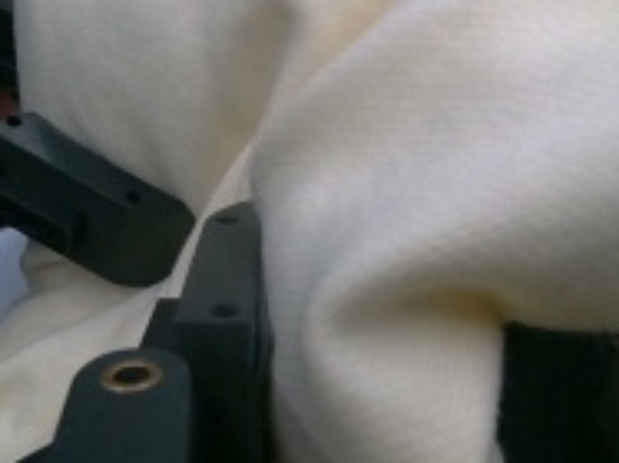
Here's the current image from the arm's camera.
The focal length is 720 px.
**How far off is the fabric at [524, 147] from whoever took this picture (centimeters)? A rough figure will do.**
6 centimeters

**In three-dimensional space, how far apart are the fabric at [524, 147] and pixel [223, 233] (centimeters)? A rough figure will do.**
4 centimeters

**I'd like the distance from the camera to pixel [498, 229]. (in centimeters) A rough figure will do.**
6 centimeters

